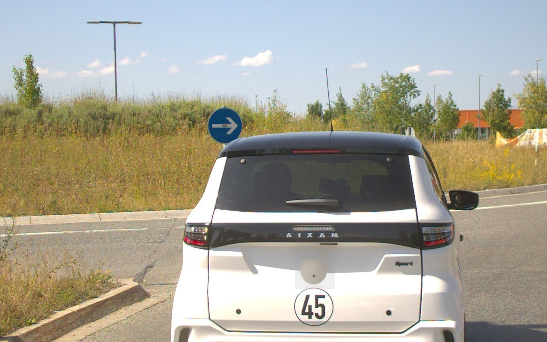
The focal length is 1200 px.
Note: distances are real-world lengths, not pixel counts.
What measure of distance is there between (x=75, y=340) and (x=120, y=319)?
835 millimetres

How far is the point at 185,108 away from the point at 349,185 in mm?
21118

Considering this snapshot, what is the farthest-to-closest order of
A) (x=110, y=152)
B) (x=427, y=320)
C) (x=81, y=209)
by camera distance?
1. (x=110, y=152)
2. (x=81, y=209)
3. (x=427, y=320)

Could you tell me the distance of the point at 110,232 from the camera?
1607 centimetres

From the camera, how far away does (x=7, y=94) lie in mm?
28224

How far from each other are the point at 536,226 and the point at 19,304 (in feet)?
28.7

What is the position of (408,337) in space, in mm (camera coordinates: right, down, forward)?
(654, 800, 5834)

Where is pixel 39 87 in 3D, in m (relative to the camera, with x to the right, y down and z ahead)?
(-5.46, -1.93, 27.93)

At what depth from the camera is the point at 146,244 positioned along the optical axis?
1460 cm

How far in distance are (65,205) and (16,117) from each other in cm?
730

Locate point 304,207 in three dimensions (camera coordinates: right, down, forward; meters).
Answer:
(0.16, 0.18, 5.96)

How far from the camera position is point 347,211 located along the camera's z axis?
5.94 m

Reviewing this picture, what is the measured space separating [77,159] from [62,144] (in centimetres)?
88

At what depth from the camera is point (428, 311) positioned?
5.85 m

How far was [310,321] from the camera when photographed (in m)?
5.85

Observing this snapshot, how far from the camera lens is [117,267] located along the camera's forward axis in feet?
40.5

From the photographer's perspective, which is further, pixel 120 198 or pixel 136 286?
pixel 120 198

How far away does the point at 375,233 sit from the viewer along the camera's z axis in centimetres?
587

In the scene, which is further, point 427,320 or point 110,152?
point 110,152

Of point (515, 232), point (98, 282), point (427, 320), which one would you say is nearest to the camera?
point (427, 320)

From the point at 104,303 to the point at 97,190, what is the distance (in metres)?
11.2

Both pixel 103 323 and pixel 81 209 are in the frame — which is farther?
pixel 81 209

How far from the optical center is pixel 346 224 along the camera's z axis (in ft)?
19.4
